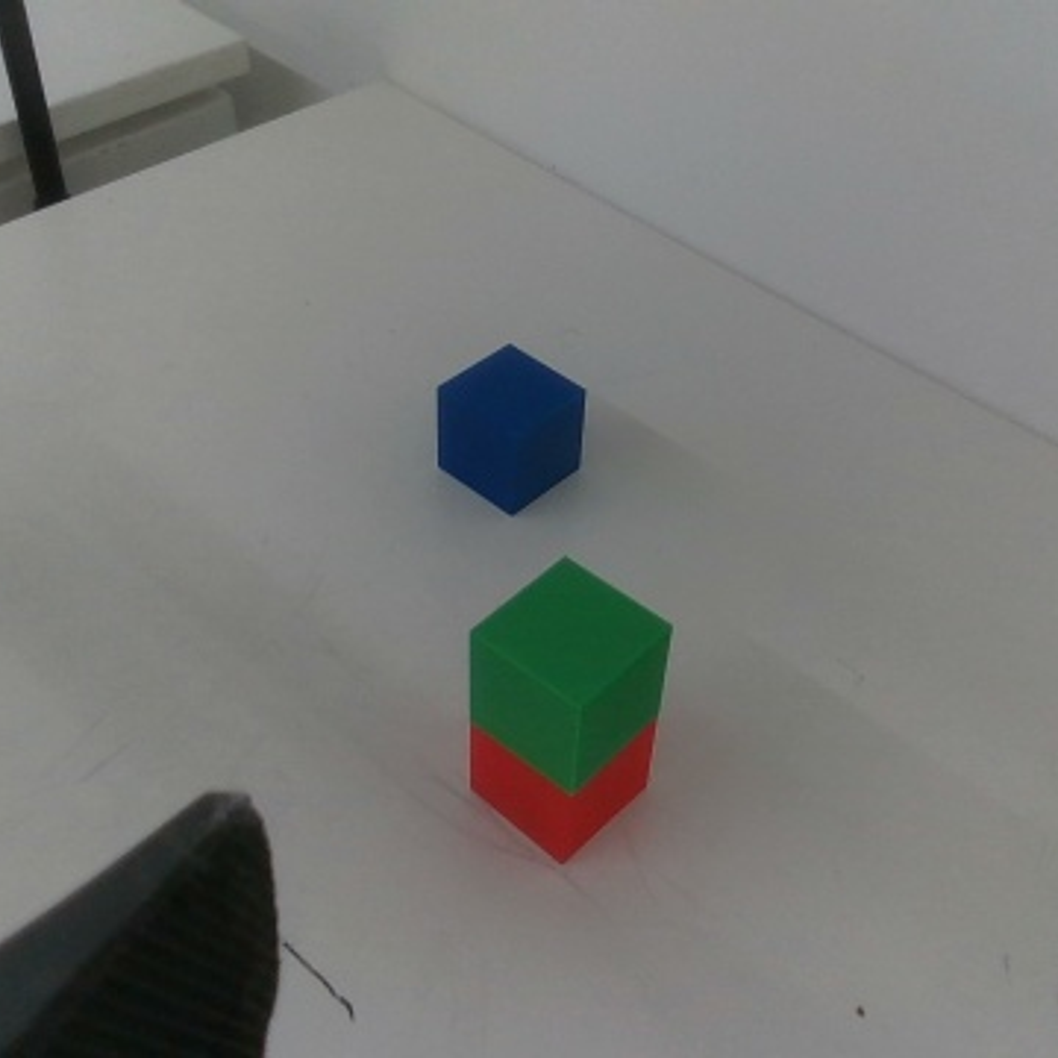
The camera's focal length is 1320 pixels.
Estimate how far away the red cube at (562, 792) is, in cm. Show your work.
True span: about 6.3 cm
Endpoints: (477, 796), (642, 790)
Span in pixels = sqrt((642 - 477)^2 + (796 - 790)^2) = 165 px
Distance = focal length * true span / span in pixels = 1320 * 6.3 / 165 = 50.4 cm
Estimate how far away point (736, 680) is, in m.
0.573
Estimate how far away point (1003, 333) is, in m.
0.698
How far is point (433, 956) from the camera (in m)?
0.470
